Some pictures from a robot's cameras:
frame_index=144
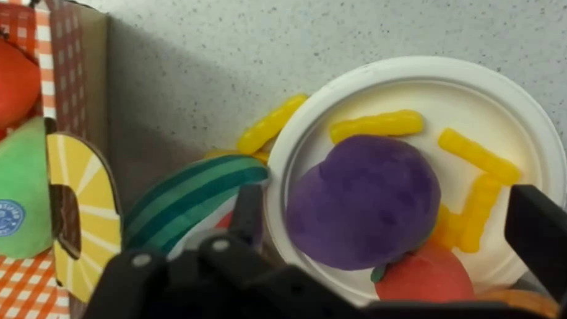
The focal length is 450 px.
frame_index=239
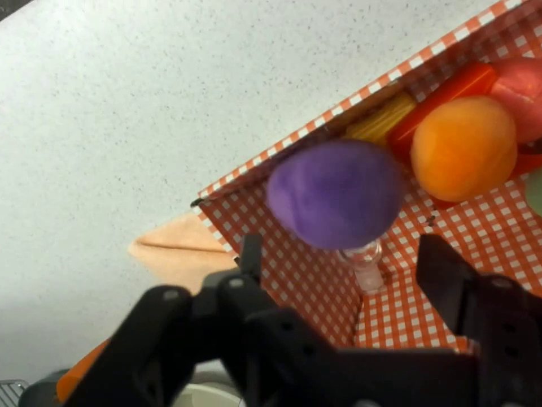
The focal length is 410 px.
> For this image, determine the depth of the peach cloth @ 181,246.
39.7cm
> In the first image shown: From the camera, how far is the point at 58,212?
20.1cm
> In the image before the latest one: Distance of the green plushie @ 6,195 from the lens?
24.3cm
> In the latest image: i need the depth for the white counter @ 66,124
38.4cm
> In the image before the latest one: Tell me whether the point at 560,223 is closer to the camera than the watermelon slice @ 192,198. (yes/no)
Yes
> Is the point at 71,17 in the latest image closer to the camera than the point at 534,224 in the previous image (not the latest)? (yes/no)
No
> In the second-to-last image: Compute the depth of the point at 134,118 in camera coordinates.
28.7cm
